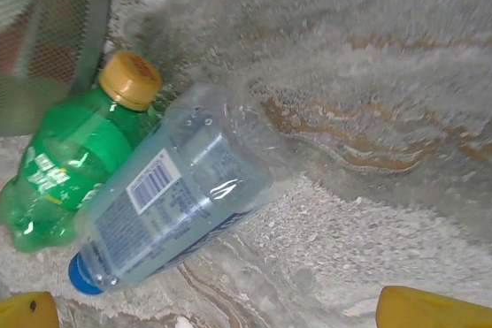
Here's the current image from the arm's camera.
Camera's view: is leftward or rightward the way to push the blue-labelled bottle @ (211, 164) so it ends up touching the green soda bottle @ (91, 131)? Answer in JSON.
Answer: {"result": "leftward"}
Looking from the camera, should the label 'the blue-labelled bottle @ (211, 164) is on the left of the orange cap @ (130, 81)' be rejected? Answer in JSON.
Answer: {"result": "yes"}
If a waterline drawn on the image rose steadily from its bottom edge, which of the green soda bottle @ (91, 131) or the orange cap @ (130, 81) would it reach last? Answer in JSON.
Answer: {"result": "the orange cap"}
